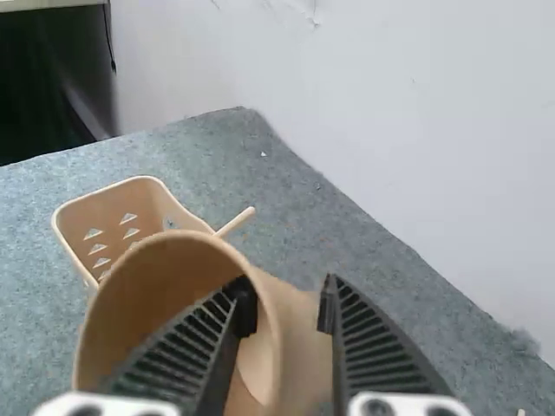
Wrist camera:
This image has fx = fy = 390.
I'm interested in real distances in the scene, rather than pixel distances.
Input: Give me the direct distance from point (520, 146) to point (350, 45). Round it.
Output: 21cm or so.
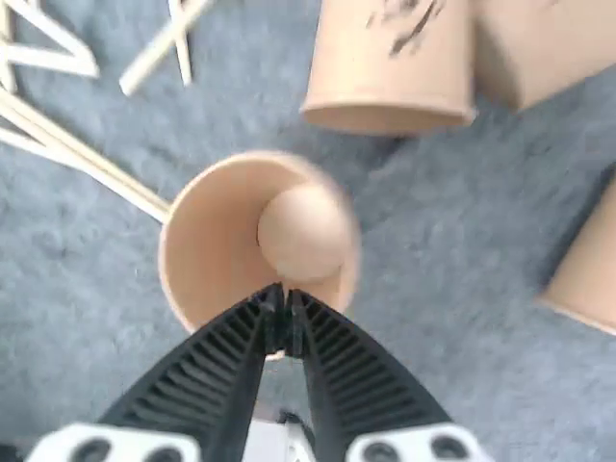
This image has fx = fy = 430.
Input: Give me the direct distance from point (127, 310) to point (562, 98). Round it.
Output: 26cm or so.
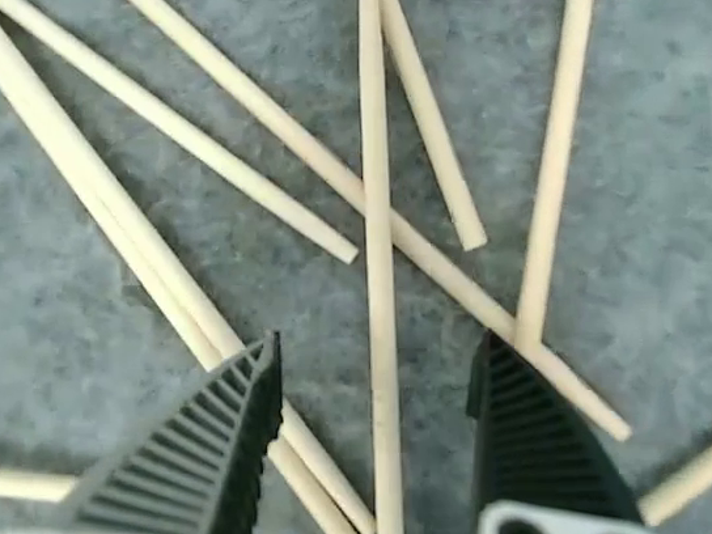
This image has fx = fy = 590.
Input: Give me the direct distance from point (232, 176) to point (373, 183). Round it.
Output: 4cm or so.
